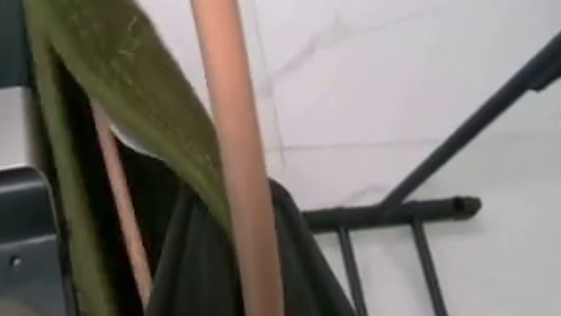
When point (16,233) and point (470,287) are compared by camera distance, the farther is point (470,287).
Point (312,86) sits 4.2 feet from the camera.
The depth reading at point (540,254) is 4.1 feet.
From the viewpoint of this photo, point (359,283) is 3.7 feet away.
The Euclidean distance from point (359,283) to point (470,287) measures 0.7 feet.
